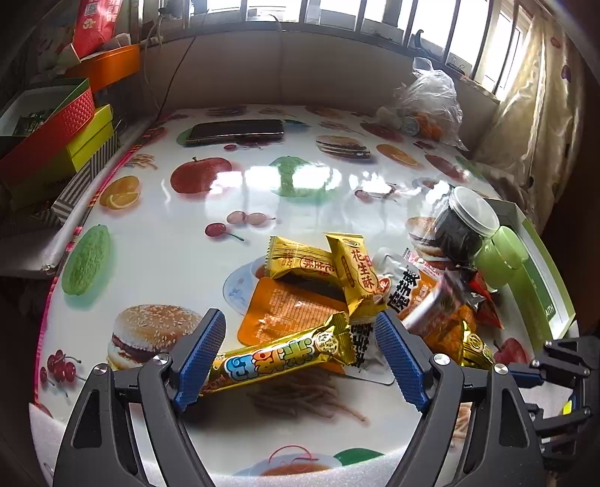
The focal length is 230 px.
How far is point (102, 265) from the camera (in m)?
0.17
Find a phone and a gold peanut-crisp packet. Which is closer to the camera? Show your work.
Phone: at (269, 129), depth ≈ 34.2 cm
Gold peanut-crisp packet: at (353, 264), depth ≈ 16.4 cm
Comparison: 16.4 < 34.2
Closer: gold peanut-crisp packet
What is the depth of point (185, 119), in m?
0.39
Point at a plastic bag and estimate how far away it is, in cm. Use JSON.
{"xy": [426, 109], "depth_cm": 39.3}
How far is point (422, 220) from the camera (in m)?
0.26
